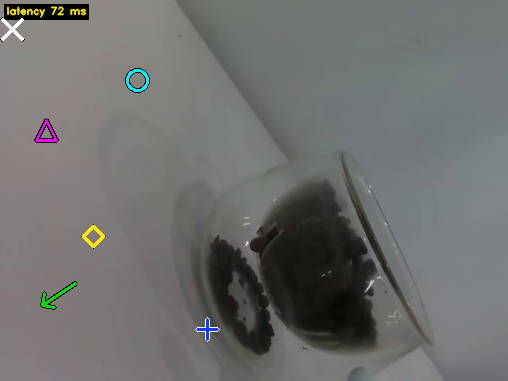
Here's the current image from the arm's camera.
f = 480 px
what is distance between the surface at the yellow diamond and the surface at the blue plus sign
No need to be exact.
about 0.07 meters
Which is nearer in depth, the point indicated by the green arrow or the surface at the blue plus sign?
the point indicated by the green arrow
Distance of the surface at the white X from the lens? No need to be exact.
about 0.17 meters
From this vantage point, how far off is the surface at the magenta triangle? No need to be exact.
about 0.16 meters
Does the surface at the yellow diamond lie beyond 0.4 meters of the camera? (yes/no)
no
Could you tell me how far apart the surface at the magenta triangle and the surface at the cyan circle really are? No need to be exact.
about 0.09 meters
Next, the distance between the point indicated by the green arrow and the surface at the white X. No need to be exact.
about 0.10 meters
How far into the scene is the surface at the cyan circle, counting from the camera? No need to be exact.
about 0.24 meters
